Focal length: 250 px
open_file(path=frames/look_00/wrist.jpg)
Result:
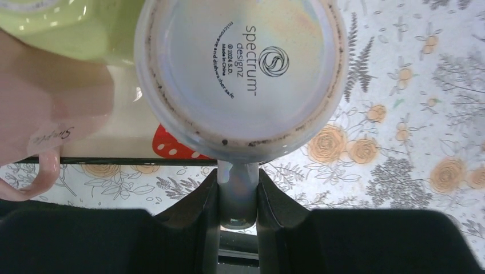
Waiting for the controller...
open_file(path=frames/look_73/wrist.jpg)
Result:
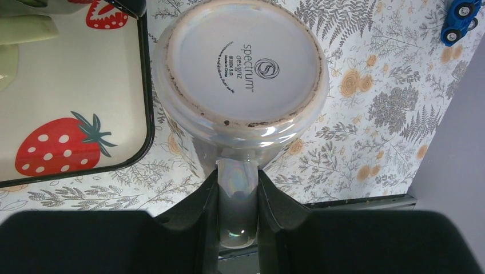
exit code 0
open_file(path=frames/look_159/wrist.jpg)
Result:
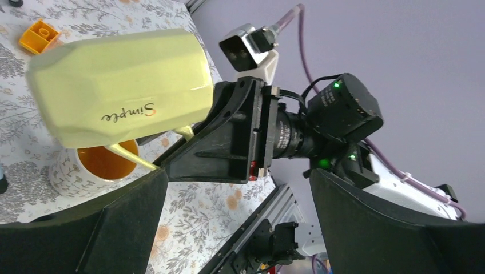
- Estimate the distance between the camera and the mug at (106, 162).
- About 0.412 metres.
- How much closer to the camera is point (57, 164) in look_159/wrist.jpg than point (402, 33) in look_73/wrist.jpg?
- 0.078 metres.
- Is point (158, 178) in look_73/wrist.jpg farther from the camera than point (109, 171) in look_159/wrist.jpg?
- No.
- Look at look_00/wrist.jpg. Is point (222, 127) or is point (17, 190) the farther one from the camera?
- Point (17, 190).
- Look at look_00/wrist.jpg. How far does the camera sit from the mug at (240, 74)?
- About 0.090 metres.
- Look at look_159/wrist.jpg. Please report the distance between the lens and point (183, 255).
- About 0.496 metres.
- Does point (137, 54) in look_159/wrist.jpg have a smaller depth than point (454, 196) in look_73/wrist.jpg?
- Yes.
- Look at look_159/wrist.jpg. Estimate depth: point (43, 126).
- About 0.392 metres.
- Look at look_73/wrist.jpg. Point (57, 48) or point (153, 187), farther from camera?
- Point (153, 187).
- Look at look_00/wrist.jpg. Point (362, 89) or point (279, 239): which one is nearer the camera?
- Point (279, 239).
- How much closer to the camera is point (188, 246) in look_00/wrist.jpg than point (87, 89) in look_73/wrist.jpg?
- 0.187 metres.
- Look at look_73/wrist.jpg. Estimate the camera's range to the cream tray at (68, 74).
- About 0.230 metres.
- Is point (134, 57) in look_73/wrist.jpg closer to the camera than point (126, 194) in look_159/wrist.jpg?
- No.
